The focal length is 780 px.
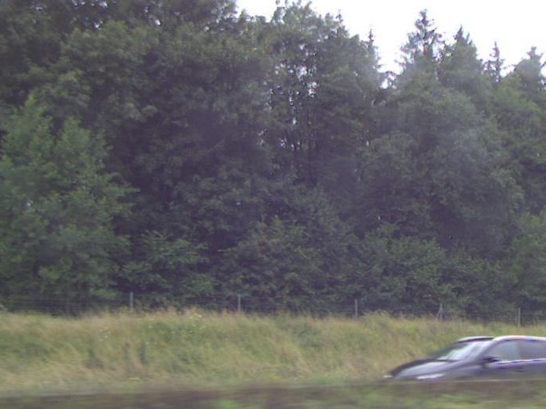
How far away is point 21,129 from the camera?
125 ft

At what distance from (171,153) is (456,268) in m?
19.0

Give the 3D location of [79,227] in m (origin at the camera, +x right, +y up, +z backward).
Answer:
(-8.97, -1.07, -36.86)

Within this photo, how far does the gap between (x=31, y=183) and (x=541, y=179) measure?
128 ft

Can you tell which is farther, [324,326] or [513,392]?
[324,326]

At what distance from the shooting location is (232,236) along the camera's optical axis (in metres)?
48.7

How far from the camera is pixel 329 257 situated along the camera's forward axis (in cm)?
4704

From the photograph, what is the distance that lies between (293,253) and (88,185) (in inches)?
470

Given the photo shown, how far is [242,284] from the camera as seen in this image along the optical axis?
43046 millimetres

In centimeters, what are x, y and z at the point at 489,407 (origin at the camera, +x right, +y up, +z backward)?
(138, -123, -477)

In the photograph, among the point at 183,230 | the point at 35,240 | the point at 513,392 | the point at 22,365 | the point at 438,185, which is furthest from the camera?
the point at 438,185

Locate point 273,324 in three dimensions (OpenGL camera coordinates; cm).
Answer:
(2, -455, -3041)

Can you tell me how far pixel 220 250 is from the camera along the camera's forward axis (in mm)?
45960

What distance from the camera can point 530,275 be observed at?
168ft

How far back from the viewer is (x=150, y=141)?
4466 cm

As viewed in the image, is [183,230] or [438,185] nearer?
[183,230]

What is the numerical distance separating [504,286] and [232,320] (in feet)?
92.6

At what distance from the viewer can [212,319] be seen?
98.1 ft

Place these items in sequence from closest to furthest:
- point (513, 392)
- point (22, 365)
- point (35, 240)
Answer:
1. point (513, 392)
2. point (22, 365)
3. point (35, 240)

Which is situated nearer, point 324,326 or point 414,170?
point 324,326

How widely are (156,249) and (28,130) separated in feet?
27.2

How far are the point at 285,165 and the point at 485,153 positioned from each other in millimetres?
13243

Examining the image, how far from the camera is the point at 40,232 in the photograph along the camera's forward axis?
119ft
